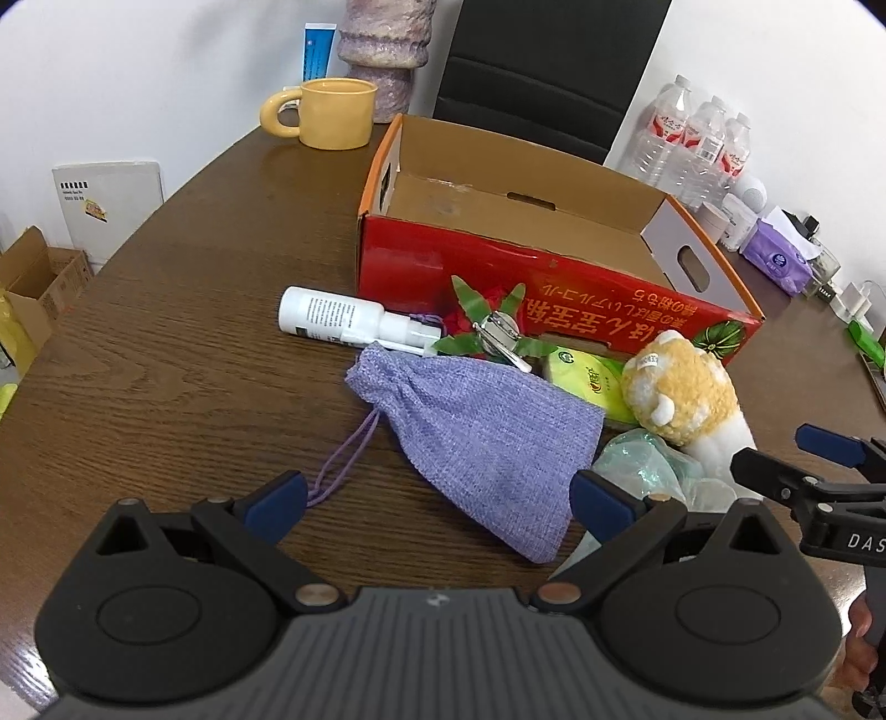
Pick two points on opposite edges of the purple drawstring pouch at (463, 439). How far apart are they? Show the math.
Real size ≈ 7.3 cm
Endpoints: (438, 490), (501, 364)
Apparent size = √((501 - 438)² + (490 - 364)²) = 141 px
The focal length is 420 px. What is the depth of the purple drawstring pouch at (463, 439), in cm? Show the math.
Depth = focal length · real size / apparent size = 420 · 7.3 / 141 = 21.7 cm
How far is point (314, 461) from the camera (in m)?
0.202
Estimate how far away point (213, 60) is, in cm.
50.6
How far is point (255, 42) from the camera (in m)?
0.491
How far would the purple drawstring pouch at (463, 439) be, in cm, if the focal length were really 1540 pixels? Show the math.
Depth = focal length · real size / apparent size = 1540 · 7.3 / 141 = 79.7 cm
